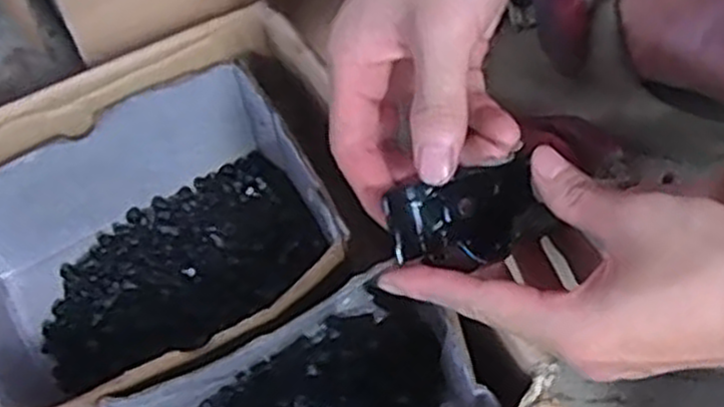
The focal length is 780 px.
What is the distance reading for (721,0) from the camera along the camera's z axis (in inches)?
18.76

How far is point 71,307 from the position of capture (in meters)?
0.524

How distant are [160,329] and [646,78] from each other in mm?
362

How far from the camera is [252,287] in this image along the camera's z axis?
0.502 m

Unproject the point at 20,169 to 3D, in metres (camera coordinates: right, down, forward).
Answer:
(-0.187, -0.016, 0.467)

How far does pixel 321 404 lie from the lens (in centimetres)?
48.9

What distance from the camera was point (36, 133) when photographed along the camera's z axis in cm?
47.9

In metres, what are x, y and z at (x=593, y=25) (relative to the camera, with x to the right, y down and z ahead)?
(0.157, -0.118, 0.521)

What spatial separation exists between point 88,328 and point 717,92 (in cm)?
43.8

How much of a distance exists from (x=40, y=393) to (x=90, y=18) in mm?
234

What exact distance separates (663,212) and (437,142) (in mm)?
96

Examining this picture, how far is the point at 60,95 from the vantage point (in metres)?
0.472

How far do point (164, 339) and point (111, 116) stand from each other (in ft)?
0.448

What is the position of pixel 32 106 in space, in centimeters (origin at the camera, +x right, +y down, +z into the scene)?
(-17.9, -5.1, 46.7)

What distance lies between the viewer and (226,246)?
537 millimetres

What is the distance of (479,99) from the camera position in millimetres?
344

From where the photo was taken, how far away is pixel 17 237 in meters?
0.524

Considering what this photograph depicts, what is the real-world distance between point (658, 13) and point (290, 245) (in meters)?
0.279
